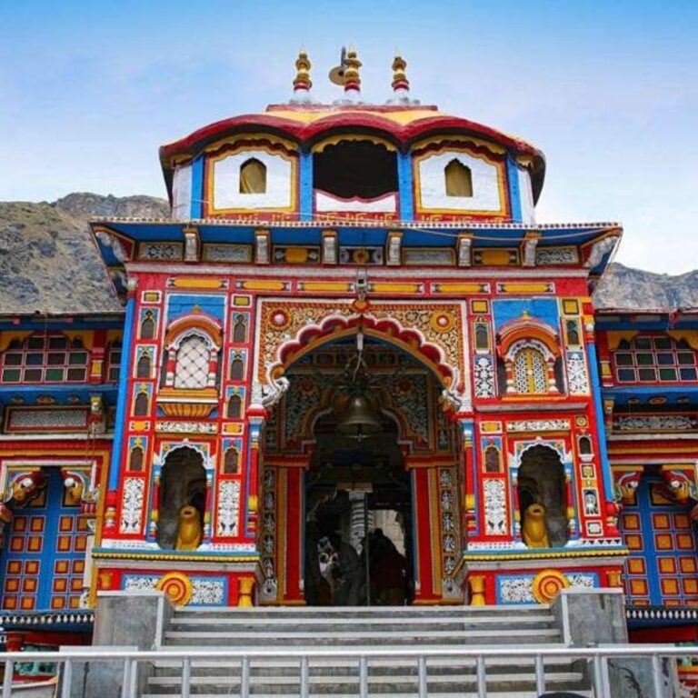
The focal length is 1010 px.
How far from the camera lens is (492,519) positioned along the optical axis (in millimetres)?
12859

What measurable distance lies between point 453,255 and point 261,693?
23.9ft

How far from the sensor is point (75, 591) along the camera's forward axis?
48.2ft

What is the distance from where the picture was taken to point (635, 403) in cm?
1541

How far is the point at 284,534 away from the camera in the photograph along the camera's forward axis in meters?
14.9

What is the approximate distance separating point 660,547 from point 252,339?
693 centimetres

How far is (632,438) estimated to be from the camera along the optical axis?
604 inches

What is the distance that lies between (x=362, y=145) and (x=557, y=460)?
5878 mm

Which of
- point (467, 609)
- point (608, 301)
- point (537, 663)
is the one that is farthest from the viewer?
point (608, 301)

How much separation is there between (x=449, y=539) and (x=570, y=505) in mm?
2492

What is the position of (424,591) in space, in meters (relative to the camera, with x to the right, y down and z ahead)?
(1.10, 3.50, 14.59)

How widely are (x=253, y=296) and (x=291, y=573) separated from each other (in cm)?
411

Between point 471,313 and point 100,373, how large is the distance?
5.62 m

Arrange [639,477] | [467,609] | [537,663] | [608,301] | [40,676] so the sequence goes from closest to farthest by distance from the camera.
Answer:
[537,663], [467,609], [40,676], [639,477], [608,301]

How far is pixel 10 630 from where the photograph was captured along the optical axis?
13.2 m

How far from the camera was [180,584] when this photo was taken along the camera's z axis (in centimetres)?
1224

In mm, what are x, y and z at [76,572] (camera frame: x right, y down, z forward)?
(-3990, 3270, 14812)

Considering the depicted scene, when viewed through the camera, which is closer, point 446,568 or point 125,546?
point 125,546

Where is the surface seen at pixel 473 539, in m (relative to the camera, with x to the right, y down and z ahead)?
(1.57, 2.40, 12.75)

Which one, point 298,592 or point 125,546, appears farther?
point 298,592

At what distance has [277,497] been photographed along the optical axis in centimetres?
1511

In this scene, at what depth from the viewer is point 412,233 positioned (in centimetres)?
1381
